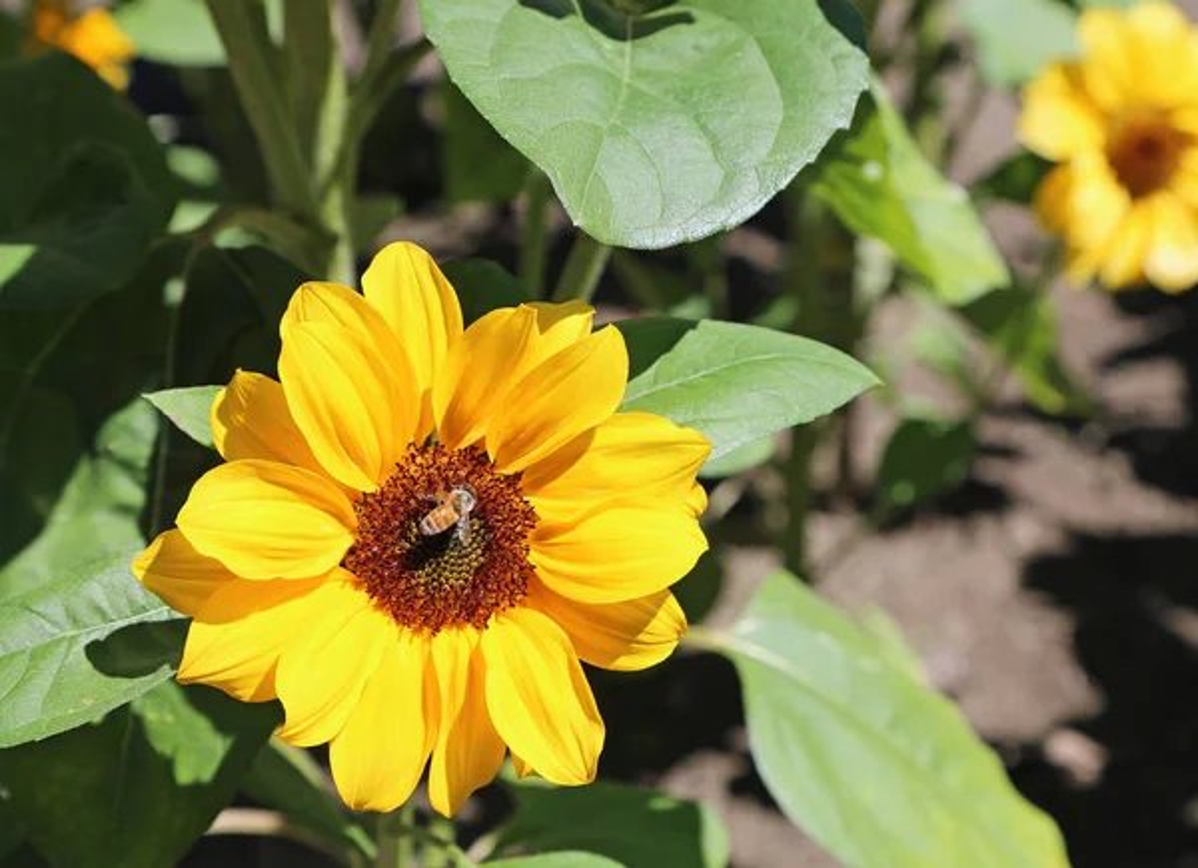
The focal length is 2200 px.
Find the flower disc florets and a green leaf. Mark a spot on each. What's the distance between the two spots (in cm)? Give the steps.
Flower disc florets: at (446, 555), depth ≈ 41.6 cm
Green leaf: at (735, 378), depth ≈ 41.2 cm
Gap in the image plane ≈ 6.4 cm
Depth gap = 41.6 − 41.2 = 0.4 cm
Straight-line distance = √(gap in the image plane² + depth gap²) = √(6.4² + 0.4²) = 6.4 cm
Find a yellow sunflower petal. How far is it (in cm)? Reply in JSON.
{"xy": [416, 310], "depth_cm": 38.7}
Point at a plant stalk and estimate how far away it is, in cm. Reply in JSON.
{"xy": [534, 230], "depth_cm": 53.2}
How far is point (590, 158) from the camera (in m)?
0.361
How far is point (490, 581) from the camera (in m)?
0.412
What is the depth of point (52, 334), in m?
0.466
